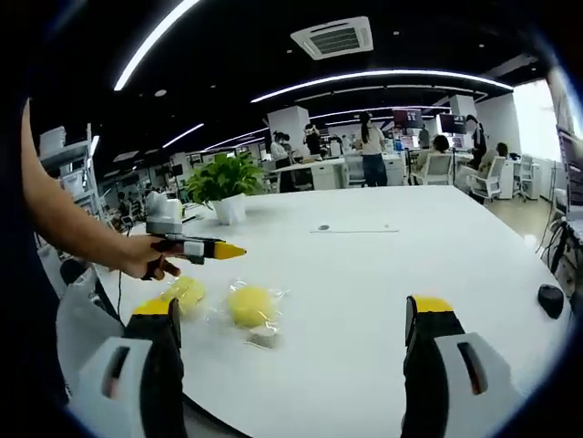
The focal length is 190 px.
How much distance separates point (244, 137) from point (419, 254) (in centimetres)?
611.2

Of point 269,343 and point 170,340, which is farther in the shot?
point 269,343

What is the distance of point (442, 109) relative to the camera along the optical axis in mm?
3991

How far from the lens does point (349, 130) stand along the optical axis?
18.424 feet

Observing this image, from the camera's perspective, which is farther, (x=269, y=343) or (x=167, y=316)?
(x=269, y=343)

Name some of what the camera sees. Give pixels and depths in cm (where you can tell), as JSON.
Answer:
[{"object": "round grommet", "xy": [323, 227], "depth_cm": 65.7}, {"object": "dark mouse", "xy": [549, 298]}, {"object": "potted plant", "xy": [223, 187], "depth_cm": 78.6}, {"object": "white table", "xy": [383, 265], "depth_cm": 38.9}]

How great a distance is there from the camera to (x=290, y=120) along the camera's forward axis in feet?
16.997

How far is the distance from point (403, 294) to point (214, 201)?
0.776 metres

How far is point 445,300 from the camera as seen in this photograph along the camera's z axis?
0.760 feet

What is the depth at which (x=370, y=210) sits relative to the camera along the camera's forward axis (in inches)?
29.14

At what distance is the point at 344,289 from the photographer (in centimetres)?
34.4

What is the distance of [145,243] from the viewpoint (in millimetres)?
248

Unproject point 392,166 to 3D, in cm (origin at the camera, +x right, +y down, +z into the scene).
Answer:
(166.1, -82.6, 283.2)

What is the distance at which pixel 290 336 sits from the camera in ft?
0.853

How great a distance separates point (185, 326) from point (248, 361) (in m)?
0.162

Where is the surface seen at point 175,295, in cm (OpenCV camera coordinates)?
(-25.0, 16.9, 32.8)

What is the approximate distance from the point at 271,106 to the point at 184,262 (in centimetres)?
563.6

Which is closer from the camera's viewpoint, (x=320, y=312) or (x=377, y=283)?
(x=320, y=312)
